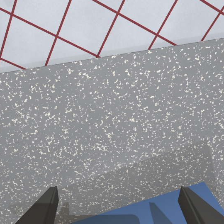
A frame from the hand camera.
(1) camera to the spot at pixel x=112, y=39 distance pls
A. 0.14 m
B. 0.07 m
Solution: A
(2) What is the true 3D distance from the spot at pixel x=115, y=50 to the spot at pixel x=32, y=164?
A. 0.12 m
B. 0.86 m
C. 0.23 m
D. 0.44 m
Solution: A
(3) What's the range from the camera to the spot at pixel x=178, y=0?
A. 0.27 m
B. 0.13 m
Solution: B
